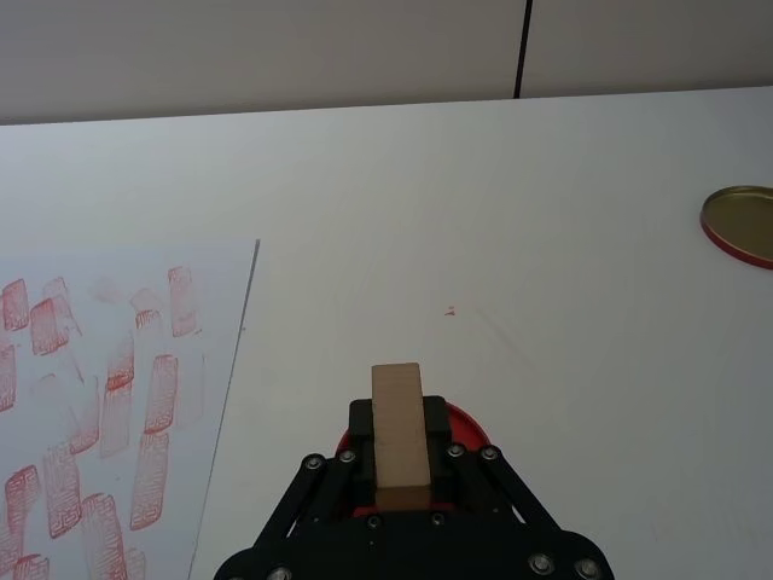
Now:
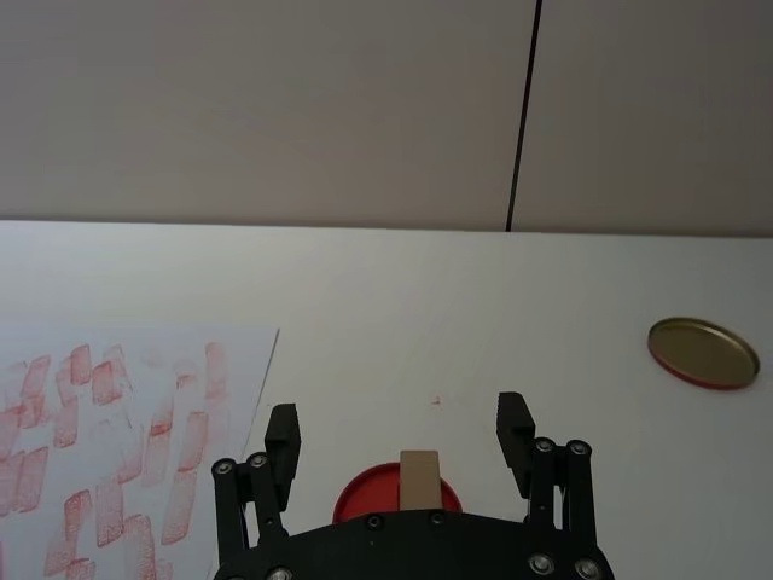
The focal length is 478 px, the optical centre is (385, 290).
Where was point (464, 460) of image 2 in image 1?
[490, 382]
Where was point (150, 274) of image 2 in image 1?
[87, 188]
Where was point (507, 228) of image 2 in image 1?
[516, 94]
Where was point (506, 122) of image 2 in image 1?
out of view
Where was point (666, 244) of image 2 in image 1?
[711, 101]
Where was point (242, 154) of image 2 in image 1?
[177, 22]
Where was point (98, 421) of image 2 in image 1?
[41, 372]
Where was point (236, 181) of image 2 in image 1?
[177, 62]
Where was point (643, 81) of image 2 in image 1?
out of view
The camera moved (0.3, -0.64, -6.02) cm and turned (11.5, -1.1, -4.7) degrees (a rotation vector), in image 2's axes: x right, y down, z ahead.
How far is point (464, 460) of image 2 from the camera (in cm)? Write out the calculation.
Match in image 1: (490, 382)
Lens distortion: small
With the camera's turn undone = (490, 382) rotated by (-11.5, 1.1, 4.7) degrees = (494, 497)
Shift in y = 497 - 460 = 37 px
Pixels from centre = 497 - 290 = 207 px
Depth = (focal length · move down - pixels from centre · move ahead) / shift = (478 · (-0.64) - 207 · (-6.02)) / 37 = (-305.92 - (-1246.14)) / 37 = 940.22 / 37 = 25.4 cm
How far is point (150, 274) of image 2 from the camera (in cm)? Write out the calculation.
Match in image 1: (87, 188)
Lens distortion: small
With the camera's turn undone = (87, 188) rotated by (-11.5, 1.1, 4.7) degrees = (112, 263)
Shift in x = 112 - 150 = -38 px
Pixels from centre = 112 - 385 = -273 px
Depth = (focal length · move right - pixels from centre · move ahead) / shift = (478 · 0.3 - (-273) · (-6.02)) / (-38) = (143.4 - 1643.46) / (-38) = -1500.06 / (-38) = 39.5 cm
